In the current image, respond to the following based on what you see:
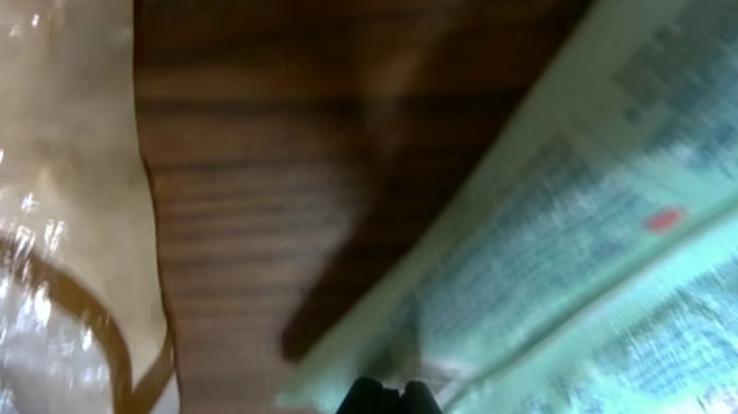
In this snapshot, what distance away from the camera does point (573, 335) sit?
0.286ft

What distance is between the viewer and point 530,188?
71 millimetres

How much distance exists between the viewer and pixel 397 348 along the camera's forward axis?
0.09 m

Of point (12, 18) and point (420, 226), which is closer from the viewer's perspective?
point (12, 18)

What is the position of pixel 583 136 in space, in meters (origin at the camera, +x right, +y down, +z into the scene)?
(0.027, -0.009, 0.065)

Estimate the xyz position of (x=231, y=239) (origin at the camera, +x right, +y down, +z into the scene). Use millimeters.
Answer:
(-26, 6, 105)

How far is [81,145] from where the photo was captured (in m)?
0.09

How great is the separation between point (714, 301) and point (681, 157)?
0.03 metres

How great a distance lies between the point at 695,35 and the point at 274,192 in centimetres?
6.9

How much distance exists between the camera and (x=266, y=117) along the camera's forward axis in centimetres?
9.1

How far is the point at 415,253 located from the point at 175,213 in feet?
0.15

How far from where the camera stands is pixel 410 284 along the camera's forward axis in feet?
0.28

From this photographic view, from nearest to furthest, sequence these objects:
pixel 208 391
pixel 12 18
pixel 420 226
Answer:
pixel 12 18
pixel 420 226
pixel 208 391

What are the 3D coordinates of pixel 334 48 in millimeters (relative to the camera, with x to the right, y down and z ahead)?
(-5, -25, 85)

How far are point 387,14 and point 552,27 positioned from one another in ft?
0.08

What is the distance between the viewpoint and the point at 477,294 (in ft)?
0.27

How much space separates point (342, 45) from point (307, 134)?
0.02m

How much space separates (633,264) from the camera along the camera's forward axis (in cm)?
7.6

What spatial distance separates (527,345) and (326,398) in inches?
1.55

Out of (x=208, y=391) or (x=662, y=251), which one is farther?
(x=208, y=391)

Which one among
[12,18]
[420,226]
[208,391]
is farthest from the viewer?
[208,391]

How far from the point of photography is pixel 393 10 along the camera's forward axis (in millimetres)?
81

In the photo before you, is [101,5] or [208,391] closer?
[101,5]
